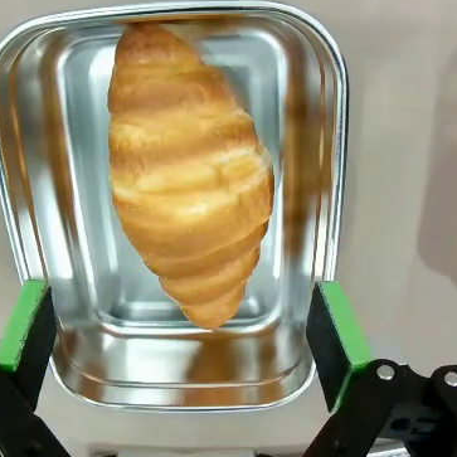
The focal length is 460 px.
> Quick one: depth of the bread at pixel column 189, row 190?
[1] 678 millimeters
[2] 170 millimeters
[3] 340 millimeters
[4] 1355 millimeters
2
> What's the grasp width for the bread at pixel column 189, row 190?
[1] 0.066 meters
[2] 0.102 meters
1
